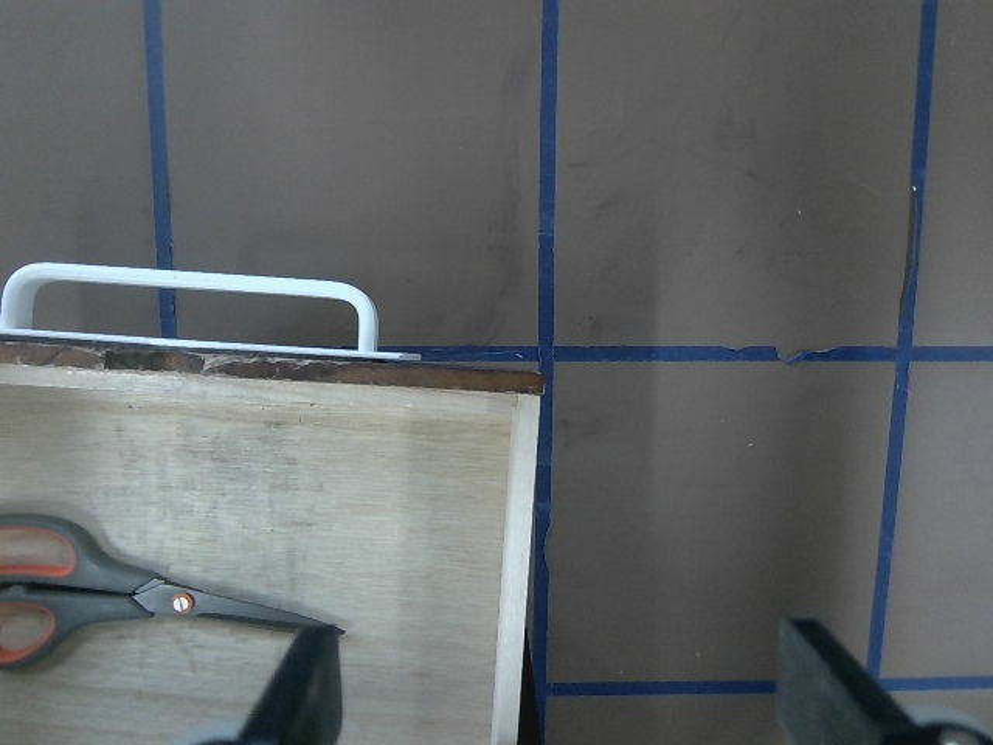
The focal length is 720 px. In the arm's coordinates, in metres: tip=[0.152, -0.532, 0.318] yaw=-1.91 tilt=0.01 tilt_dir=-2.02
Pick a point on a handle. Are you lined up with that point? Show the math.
Handle: pixel (47, 550)
Going straight down, the gripper lands at: (523, 466)
Gap right in the image ≈ -0.227 m
Gap up in the image ≈ -0.040 m
Image right, in the arm's axes = (cos(yaw), sin(yaw)) = (cos(-1.91), sin(-1.91)) = (-0.333, -0.943)
Image up, in the arm's axes = (-sin(yaw), cos(yaw)) = (0.943, -0.333)
Move = gap right × image right + gap up × image up = -0.227 × (-0.333, -0.943) + (-0.040) × (0.943, -0.333) = (0.038, 0.227) m
Goal = tip + move = (0.152, -0.532) + (0.038, 0.227) = (0.190, -0.305) m
Length of the move = √(0.038² + 0.227²) = 0.230 m
Lined up (within 0.02 m)? 0.230 ≥ 0.02, so no
